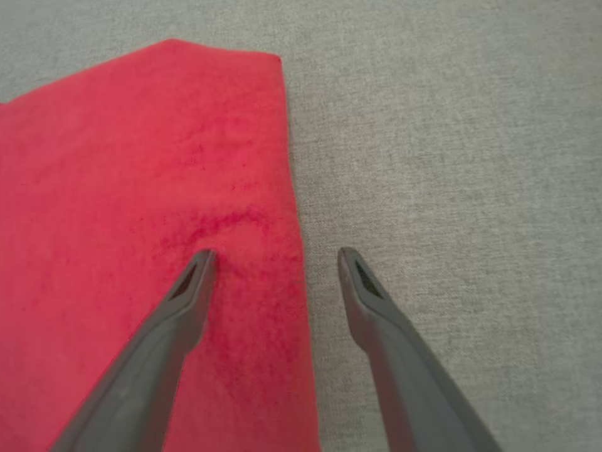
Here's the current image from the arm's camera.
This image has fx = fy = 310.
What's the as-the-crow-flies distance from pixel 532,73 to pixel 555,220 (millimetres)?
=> Straight-line distance, pixel 532,73 to pixel 555,220: 73 millimetres.
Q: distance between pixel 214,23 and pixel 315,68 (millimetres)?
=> The real-world distance between pixel 214,23 and pixel 315,68 is approximately 73 millimetres.
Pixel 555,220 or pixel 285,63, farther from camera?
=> Measured from the camera, the farther of pixel 555,220 and pixel 285,63 is pixel 285,63.
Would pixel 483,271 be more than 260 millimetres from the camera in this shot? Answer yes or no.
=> no
